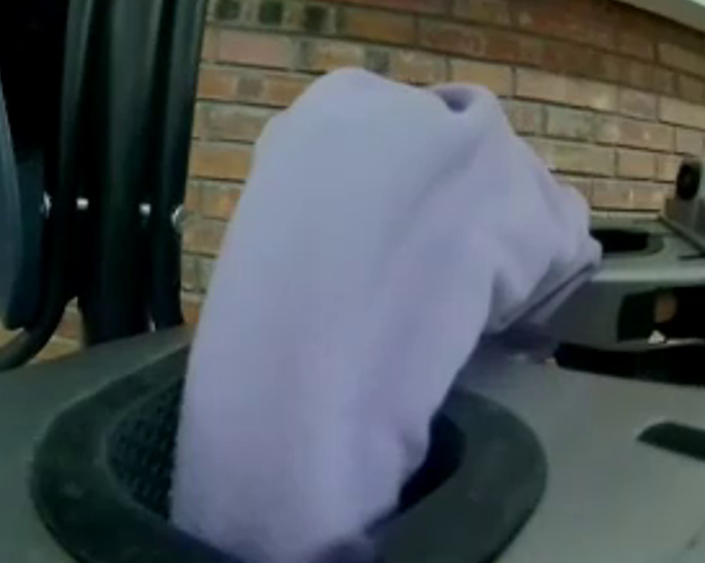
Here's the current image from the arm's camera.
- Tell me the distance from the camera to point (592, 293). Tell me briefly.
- The picture puts point (592, 293) at a depth of 5.3 inches.
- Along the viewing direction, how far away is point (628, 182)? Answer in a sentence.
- In this image, the depth of point (628, 182) is roughly 27.0 inches.
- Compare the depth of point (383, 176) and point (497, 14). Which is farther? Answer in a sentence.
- Between point (383, 176) and point (497, 14), the greater distance from the camera belongs to point (497, 14).
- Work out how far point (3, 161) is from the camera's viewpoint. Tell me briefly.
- Measured from the camera, point (3, 161) is 3.0 inches away.
